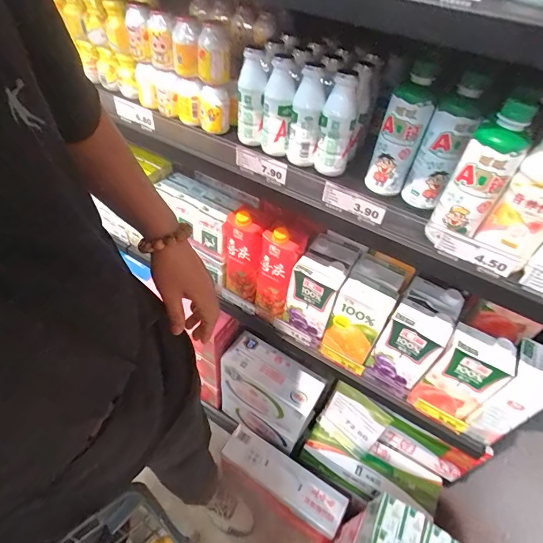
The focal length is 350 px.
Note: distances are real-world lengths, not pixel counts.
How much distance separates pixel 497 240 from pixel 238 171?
376 mm

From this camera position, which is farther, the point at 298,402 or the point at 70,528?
the point at 298,402

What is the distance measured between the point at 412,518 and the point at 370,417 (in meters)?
0.213

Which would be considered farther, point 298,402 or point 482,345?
point 298,402

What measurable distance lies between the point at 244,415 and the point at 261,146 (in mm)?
802

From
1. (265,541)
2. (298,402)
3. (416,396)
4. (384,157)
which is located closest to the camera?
(384,157)

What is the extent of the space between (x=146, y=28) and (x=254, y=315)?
0.553 metres

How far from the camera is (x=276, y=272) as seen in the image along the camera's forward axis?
26.54 inches

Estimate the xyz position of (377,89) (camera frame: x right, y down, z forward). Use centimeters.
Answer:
(17.1, -29.3, 57.2)

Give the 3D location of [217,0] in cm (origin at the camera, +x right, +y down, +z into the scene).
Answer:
(-9.9, -49.0, 64.2)

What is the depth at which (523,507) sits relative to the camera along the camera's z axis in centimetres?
71.4

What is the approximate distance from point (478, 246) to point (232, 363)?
669 millimetres

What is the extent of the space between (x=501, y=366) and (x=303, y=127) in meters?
0.463

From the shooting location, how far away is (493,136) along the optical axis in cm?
36.4

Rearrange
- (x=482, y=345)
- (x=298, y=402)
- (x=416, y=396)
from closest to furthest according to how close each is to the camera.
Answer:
(x=482, y=345), (x=416, y=396), (x=298, y=402)

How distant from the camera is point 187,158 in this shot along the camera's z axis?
24.21 inches

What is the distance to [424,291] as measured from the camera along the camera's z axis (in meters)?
0.623

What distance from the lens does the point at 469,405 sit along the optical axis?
598 mm

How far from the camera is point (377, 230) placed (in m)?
0.486

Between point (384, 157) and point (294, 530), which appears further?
point (294, 530)

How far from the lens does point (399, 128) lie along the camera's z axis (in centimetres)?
46.1

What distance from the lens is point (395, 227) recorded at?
47.1cm

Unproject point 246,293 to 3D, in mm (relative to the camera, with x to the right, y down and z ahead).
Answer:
(-54, 47, 762)
